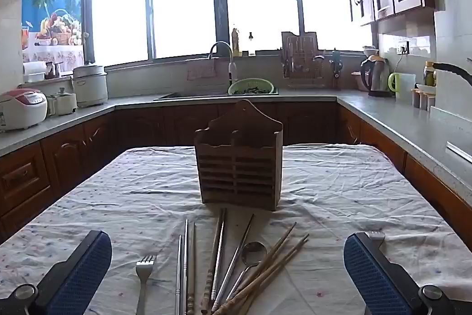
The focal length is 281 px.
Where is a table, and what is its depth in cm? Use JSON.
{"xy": [334, 185], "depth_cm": 55.3}
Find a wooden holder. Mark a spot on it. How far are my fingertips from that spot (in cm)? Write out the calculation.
Where the fingertips would meet: pixel (228, 228), depth ≈ 12.9 cm
Wooden holder: pixel (238, 167), depth ≈ 48.5 cm
Ahead = object depth - fingertip depth = 48.5 - 12.9 = 35.6 cm
Right of the fingertips ≈ 2.1 cm
Down from the fingertips ≈ -0.9 cm
Straight-line distance = √(ahead² + right² + down²) = √(35.6² + 2.1² + (-0.9)²) = 35.7 cm
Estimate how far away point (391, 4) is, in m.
1.108
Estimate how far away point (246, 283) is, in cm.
31.3
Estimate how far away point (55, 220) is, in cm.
46.8
